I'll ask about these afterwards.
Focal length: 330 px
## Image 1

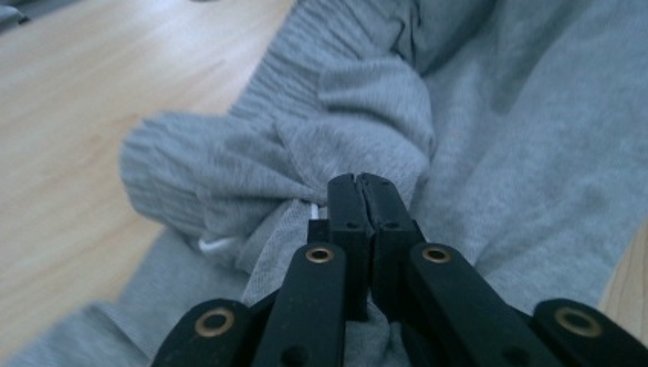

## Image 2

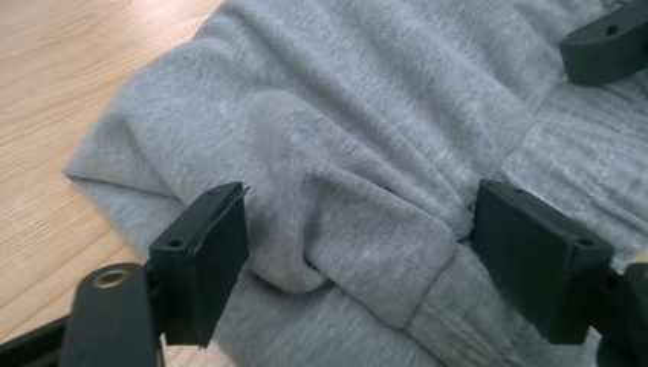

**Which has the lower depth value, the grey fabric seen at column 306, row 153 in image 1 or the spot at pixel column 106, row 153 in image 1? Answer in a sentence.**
The grey fabric seen at column 306, row 153 in image 1 sits closer.

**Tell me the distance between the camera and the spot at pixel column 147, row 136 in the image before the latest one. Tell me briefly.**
Roughly 12.0 centimetres.

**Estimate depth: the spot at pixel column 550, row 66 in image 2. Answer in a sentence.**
The spot at pixel column 550, row 66 in image 2 sits about 13.3 centimetres away.

